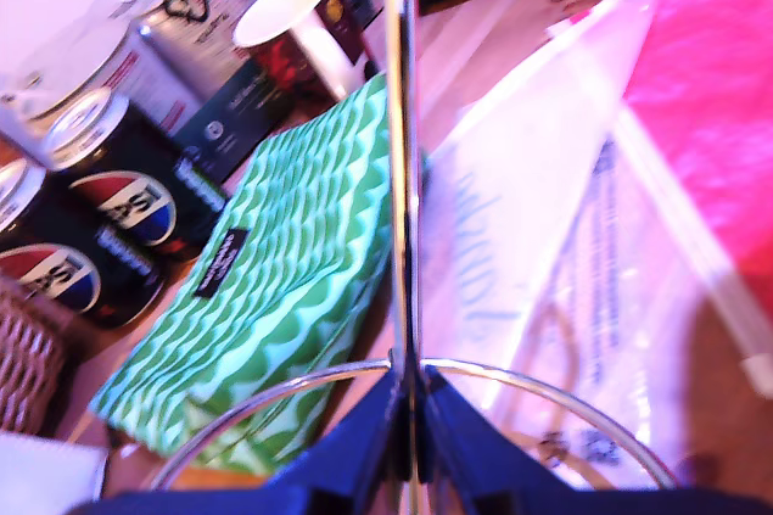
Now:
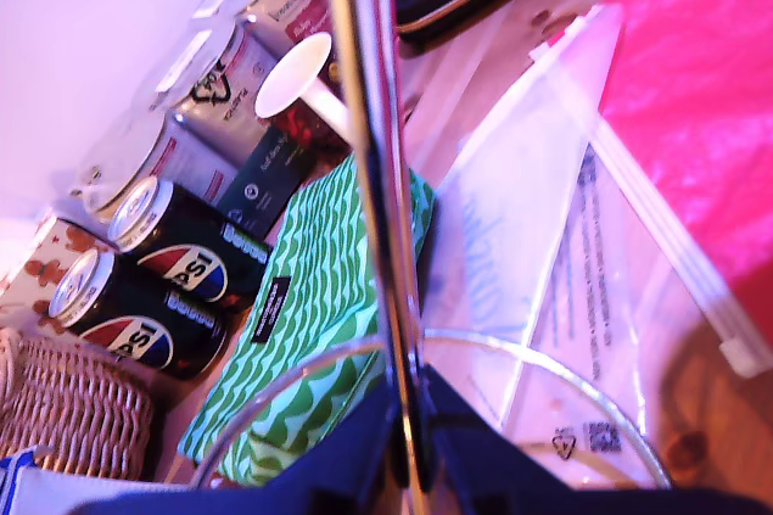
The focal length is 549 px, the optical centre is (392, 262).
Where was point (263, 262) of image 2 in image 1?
[218, 210]
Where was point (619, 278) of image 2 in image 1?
[631, 275]
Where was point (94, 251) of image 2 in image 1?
[21, 163]
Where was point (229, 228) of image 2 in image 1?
[186, 163]
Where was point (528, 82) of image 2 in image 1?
[545, 57]
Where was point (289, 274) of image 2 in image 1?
[247, 226]
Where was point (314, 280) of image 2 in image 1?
[279, 236]
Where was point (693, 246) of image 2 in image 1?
[718, 251]
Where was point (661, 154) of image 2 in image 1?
[689, 150]
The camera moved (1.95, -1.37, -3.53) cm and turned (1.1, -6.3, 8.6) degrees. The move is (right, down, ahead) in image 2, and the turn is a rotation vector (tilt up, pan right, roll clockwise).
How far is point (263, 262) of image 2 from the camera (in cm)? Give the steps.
Match in image 1: (218, 210)
Lens distortion: small
Without the rotation = (218, 210) rotated by (-1.1, 6.3, -8.6) degrees = (278, 243)
Disparity in y = 243 - 262 = -19 px
Pixels from centre = 243 - 262 = -19 px
Depth = (focal length · move down - pixels from centre · move ahead) / disparity = (549 · (-1.37) - (-19) · (-3.53)) / (-19) = (-752.13 - 67.07) / (-19) = -819.2 / (-19) = 43.1 cm
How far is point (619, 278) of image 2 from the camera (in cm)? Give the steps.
Match in image 1: (631, 275)
Lens distortion: small
Without the rotation = (631, 275) rotated by (-1.1, 6.3, -8.6) degrees = (707, 244)
Disparity in x = 707 - 619 = 88 px
Pixels from centre = 707 - 392 = 315 px
Depth = (focal length · move right - pixels from centre · move ahead) / disparity = (549 · 1.95 - 315 · (-3.53)) / 88 = (1070.55 - (-1111.95)) / 88 = 2182.5 / 88 = 24.8 cm
